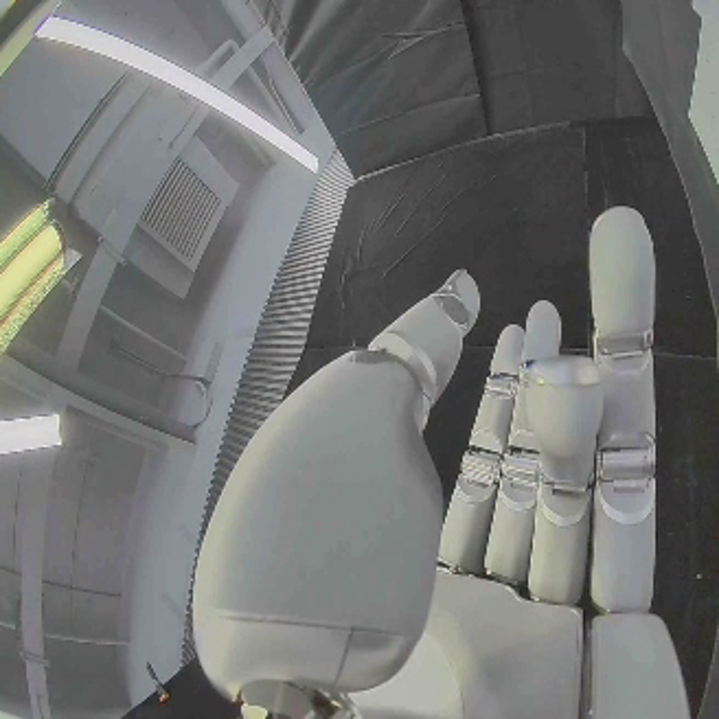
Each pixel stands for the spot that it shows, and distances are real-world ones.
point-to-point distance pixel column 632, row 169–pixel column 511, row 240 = 49 cm
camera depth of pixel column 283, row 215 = 182 cm
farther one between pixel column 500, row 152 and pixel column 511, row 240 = Pixel column 500, row 152
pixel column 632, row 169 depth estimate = 64 cm
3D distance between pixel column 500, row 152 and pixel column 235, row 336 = 146 cm
